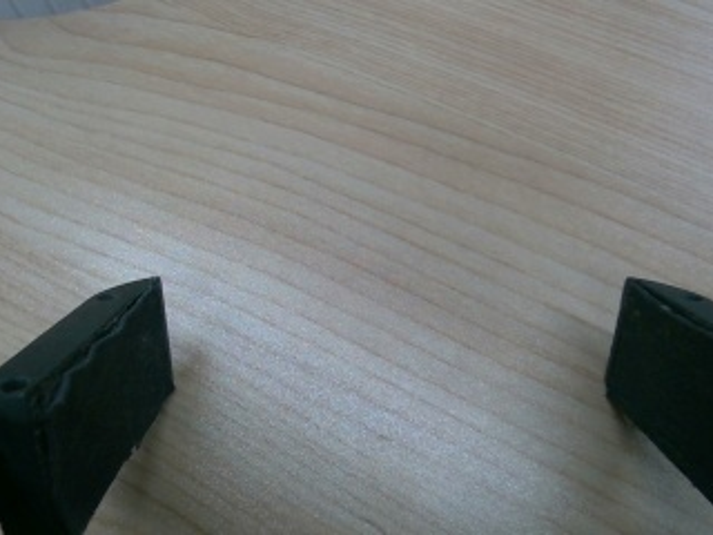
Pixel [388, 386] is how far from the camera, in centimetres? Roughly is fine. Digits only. 10
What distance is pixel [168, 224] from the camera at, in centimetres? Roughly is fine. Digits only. 11
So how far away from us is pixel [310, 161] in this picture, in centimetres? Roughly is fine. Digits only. 12
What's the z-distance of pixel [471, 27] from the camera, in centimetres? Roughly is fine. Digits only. 15
